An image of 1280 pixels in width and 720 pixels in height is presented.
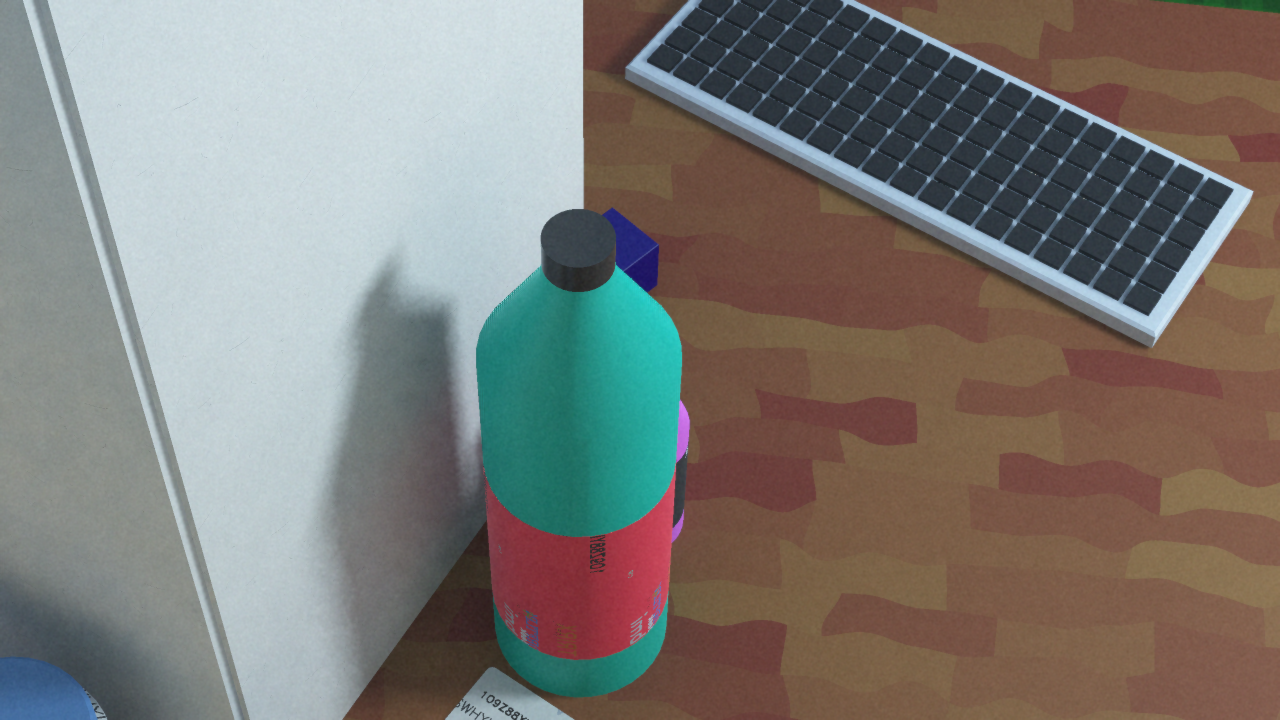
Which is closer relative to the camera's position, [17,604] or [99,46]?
[99,46]

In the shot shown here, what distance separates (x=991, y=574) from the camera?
113.4 centimetres

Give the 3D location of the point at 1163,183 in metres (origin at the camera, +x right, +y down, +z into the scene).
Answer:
(0.307, -0.104, 1.275)

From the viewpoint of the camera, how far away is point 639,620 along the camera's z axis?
1046 mm

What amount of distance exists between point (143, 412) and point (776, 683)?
0.43m

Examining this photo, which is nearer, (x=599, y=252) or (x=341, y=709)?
(x=599, y=252)

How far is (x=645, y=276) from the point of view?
122.3 centimetres

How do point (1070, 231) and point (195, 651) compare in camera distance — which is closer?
point (195, 651)

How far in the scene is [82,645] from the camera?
998 mm

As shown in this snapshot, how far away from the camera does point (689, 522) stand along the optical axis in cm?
114.9

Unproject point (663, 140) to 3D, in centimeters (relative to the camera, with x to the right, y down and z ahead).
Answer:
(1.4, -13.2, 130.6)

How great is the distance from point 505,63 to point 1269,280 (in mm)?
545

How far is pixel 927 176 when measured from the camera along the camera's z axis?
4.183 feet

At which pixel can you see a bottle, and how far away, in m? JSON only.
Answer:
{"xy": [579, 464], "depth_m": 0.915}

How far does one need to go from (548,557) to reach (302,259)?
22.2 cm

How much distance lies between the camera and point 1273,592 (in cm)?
113.1

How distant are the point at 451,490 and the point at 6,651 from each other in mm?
232

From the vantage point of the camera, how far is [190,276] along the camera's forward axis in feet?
2.46
